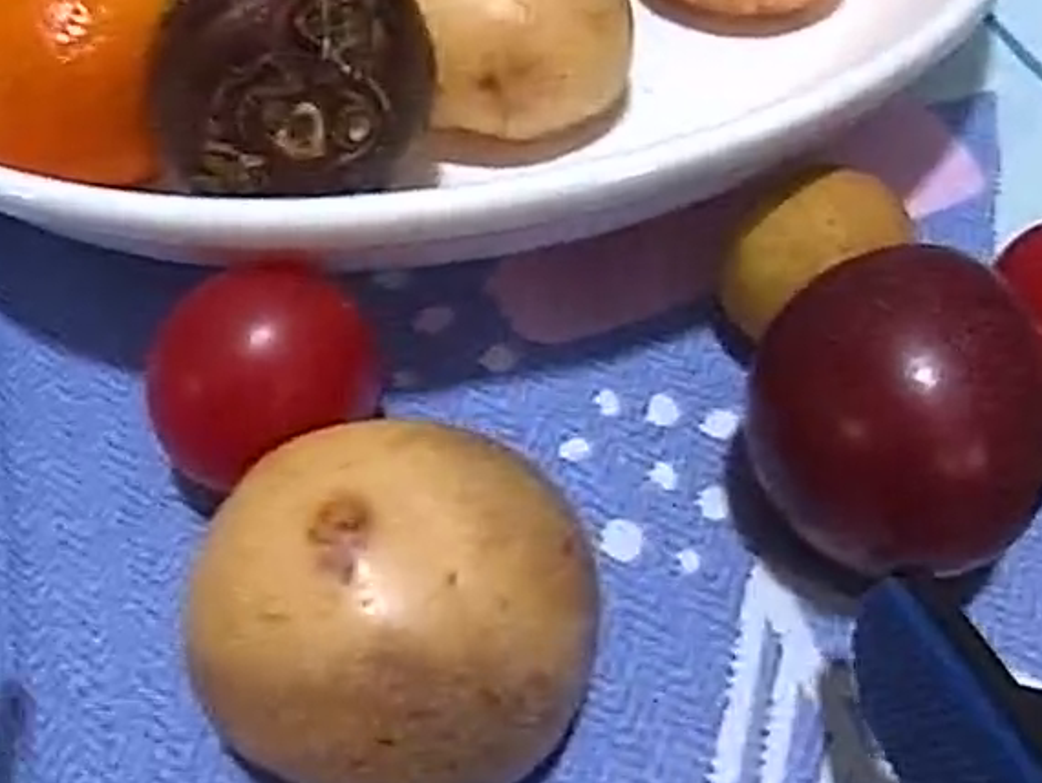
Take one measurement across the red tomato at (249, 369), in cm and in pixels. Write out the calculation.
True size: about 3.0 cm
Edge pixels: (151, 422), (360, 310)
Apparent size = sqrt((360 - 151)^2 + (422 - 310)^2) = 237 px
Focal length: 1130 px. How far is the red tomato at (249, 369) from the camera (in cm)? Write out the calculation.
Distance = focal length * true size / apparent size = 1130 * 3.0 / 237 = 14.3 cm
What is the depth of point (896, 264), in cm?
12.4
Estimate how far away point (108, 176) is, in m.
0.172
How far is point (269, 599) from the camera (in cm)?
10.7
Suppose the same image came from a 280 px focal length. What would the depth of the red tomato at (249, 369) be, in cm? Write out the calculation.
Distance = focal length * true size / apparent size = 280 * 3.0 / 237 = 3.5 cm
